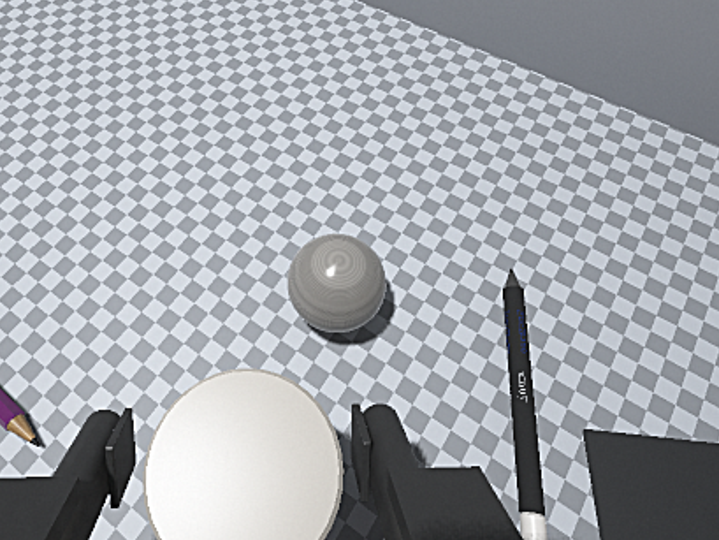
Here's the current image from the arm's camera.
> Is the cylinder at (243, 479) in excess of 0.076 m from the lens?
Yes
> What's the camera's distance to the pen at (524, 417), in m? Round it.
Close to 0.22 m.
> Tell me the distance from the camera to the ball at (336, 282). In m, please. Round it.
About 0.20 m from the camera.
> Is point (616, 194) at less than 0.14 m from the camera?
No
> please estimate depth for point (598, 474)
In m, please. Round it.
Somewhere near 0.22 m.
